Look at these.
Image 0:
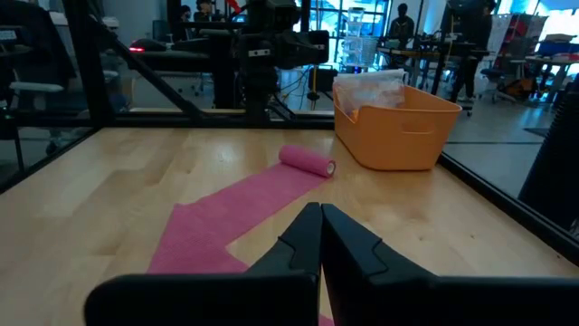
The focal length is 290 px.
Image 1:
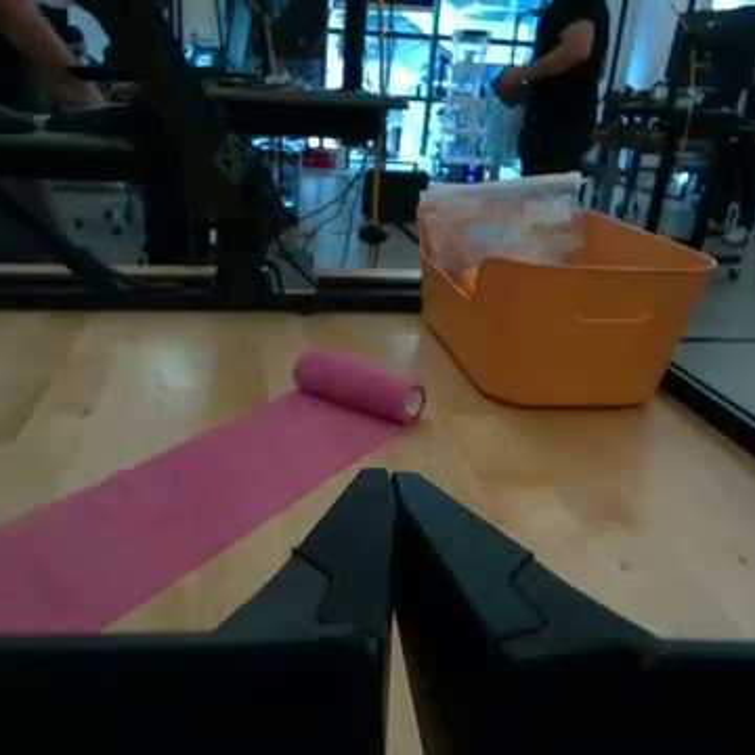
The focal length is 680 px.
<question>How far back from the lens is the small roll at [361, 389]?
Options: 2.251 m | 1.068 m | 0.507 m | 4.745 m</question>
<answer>0.507 m</answer>
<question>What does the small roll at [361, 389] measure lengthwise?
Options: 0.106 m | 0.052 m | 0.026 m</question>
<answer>0.106 m</answer>
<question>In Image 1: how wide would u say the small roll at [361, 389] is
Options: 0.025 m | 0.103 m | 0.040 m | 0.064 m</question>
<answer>0.040 m</answer>
